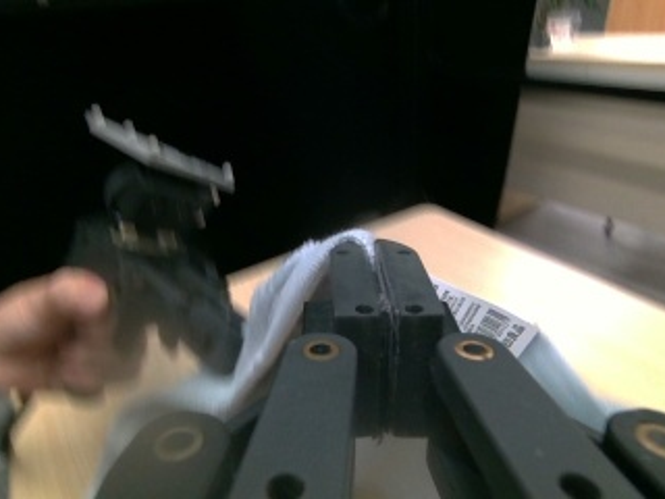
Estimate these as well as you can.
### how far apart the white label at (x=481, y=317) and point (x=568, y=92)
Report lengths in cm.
117.7cm

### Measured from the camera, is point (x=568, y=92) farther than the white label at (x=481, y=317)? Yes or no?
Yes

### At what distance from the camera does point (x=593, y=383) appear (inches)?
15.7in

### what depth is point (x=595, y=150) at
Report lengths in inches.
59.7in

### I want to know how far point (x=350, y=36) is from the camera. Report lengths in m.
1.341m

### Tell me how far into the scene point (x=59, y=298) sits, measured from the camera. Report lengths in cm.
22.9cm

